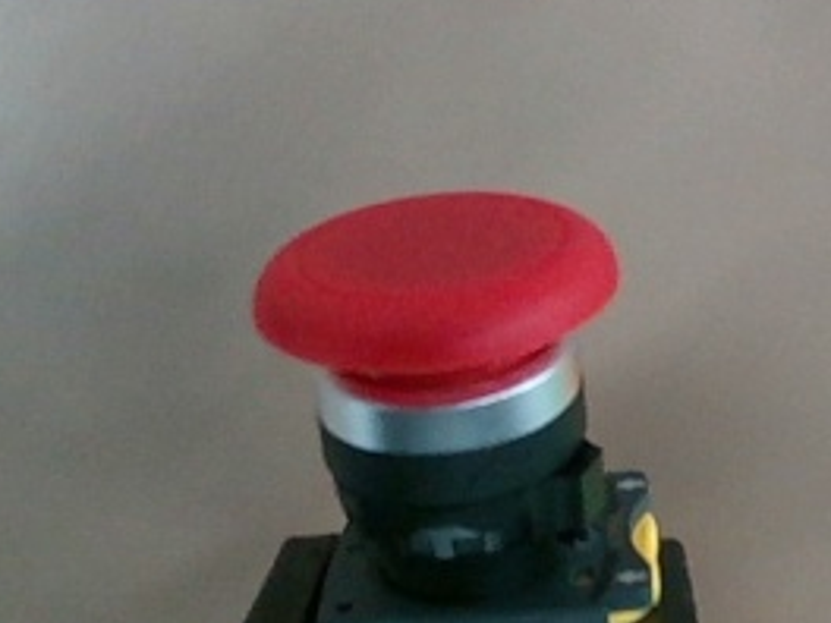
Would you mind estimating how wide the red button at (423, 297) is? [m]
Close to 0.038 meters.
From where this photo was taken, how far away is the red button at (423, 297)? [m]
It's about 0.127 meters away.
